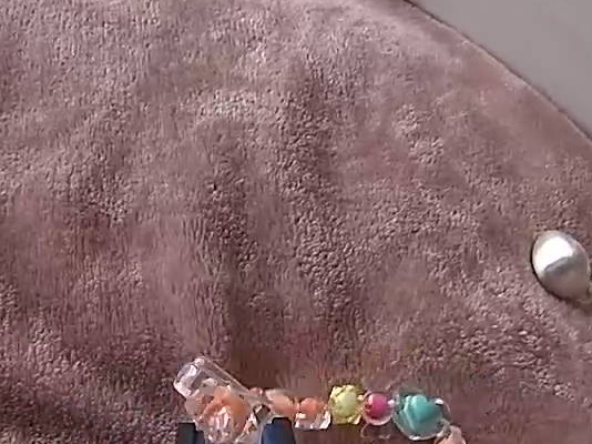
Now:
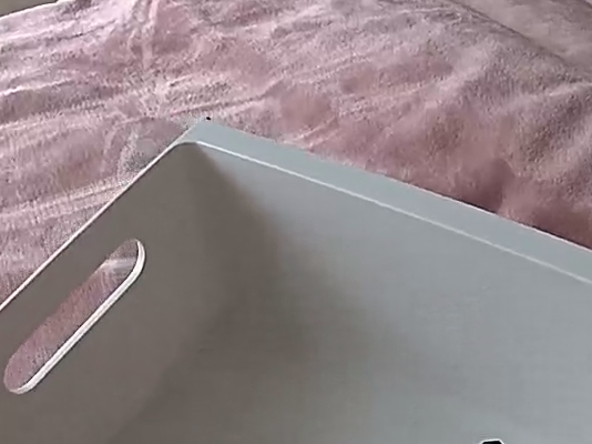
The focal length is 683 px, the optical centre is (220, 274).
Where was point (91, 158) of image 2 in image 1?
out of view
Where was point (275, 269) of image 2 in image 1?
out of view
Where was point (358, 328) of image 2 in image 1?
out of view
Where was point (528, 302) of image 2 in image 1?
out of view
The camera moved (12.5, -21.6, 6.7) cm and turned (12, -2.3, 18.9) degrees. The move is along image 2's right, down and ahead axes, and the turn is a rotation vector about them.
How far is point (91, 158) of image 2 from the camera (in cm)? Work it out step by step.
Match in image 1: out of view, so can't triangulate
Depth ≈ 45.3 cm
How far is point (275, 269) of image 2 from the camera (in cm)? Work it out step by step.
Match in image 1: out of view, so can't triangulate
Depth ≈ 29.8 cm
